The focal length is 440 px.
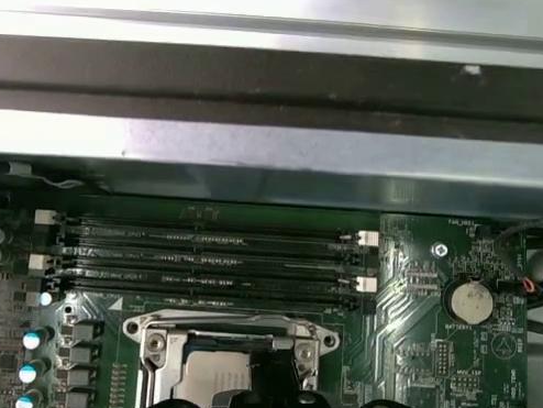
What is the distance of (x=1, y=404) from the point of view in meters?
0.20

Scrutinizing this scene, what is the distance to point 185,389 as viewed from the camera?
0.647 feet

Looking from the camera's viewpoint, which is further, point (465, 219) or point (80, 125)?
point (465, 219)

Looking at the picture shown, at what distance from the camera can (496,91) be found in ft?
0.22

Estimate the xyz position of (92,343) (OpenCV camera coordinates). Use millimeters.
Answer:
(-85, 66, 202)

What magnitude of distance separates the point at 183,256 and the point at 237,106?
15.2 cm

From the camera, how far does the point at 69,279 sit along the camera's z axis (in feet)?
0.66

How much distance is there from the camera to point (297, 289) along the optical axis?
0.689 feet

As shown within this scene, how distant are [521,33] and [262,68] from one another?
25.2 centimetres

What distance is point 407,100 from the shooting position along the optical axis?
6.7 cm

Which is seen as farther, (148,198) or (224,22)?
(224,22)

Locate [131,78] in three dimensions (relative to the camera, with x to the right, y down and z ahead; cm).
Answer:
(-2.1, -1.9, 6.4)

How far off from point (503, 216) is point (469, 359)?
70 mm

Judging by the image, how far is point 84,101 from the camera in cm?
6.5

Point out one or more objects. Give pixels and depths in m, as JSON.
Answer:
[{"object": "round coin battery", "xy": [468, 302], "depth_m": 0.212}]

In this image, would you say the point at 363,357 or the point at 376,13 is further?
the point at 376,13

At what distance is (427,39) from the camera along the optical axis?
0.25 metres
